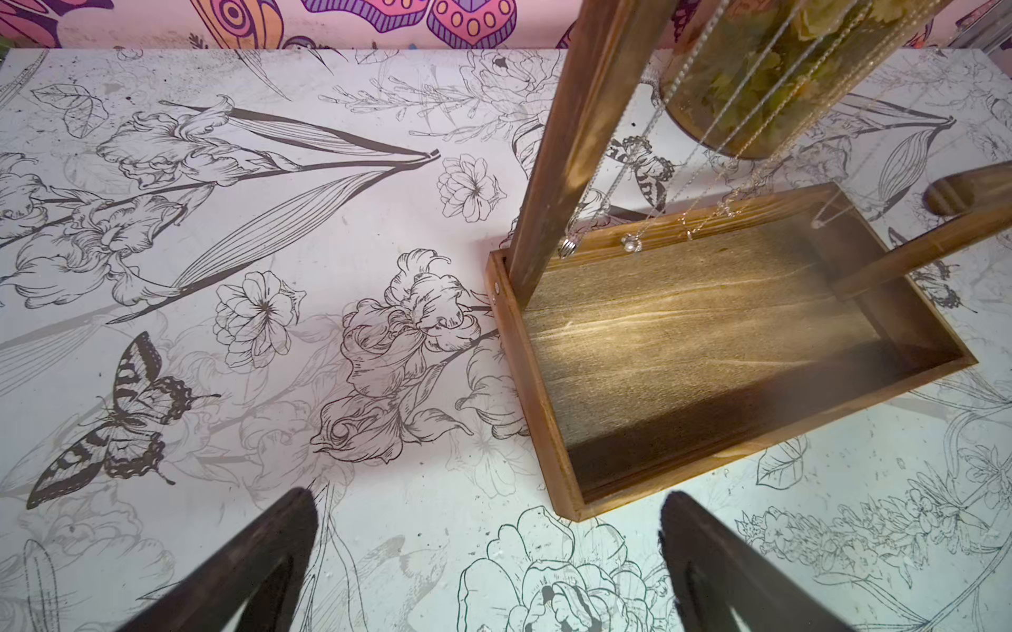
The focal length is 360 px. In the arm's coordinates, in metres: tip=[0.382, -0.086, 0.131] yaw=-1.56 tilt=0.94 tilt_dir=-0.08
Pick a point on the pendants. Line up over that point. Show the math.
Pendants: pixel (630, 245)
Going straight down, the gripper lands at: (464, 504)
Gap right in the image: about 0.115 m
Gap up in the image: about 0.157 m
Image right, in the arm's axes = (cos(yaw), sin(yaw)) = (cos(-1.56), sin(-1.56)) = (0.011, -1.000)
Image up, in the arm's axes = (-sin(yaw), cos(yaw)) = (1.000, 0.011)
Move = gap right * image right + gap up * image up = 0.115 * (0.011, -1.000) + 0.157 * (1.000, 0.011) = (0.158, -0.113) m
Target = tip + move = (0.382, -0.086) + (0.158, -0.113) = (0.540, -0.199) m
Length of the move = sqrt(0.158^2 + (-0.113)^2) = 0.194 m
Lined up to begin with (within 0.02 m)? 0.194 >= 0.02, so no
